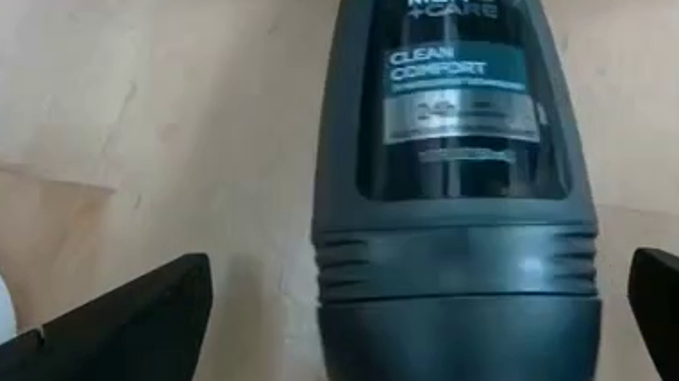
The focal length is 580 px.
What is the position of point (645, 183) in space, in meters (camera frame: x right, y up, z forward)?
(0.066, 0.002, 0.120)

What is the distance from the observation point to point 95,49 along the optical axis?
0.137 metres

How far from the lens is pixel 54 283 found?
130mm

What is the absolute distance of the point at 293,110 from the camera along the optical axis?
13.0 centimetres

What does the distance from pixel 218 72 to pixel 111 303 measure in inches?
2.54

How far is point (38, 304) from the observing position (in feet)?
0.427

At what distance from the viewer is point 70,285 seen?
5.11 inches

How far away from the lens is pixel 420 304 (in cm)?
7.9

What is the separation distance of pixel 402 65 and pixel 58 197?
0.086m

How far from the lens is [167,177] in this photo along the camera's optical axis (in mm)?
131

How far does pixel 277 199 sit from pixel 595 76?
0.075 m

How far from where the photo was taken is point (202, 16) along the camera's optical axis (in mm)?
135

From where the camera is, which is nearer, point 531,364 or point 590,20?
point 531,364

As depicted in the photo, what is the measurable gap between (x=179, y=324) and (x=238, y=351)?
3.3cm

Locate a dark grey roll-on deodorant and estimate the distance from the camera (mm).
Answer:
(456, 172), 83 mm

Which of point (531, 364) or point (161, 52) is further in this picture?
point (161, 52)

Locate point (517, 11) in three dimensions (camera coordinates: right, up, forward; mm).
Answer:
(30, 30, 95)
